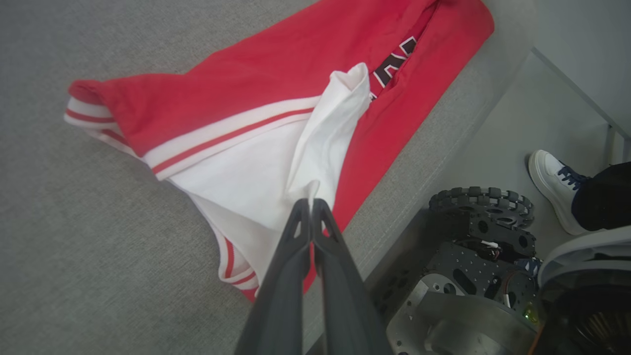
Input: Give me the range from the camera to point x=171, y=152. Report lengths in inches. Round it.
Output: 5
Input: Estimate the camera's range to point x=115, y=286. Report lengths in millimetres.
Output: 140
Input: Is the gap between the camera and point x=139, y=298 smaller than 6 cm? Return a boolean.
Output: False
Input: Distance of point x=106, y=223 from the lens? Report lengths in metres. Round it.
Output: 0.15
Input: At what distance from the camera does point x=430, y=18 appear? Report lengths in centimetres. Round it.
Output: 23
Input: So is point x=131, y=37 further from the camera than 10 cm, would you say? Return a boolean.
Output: True
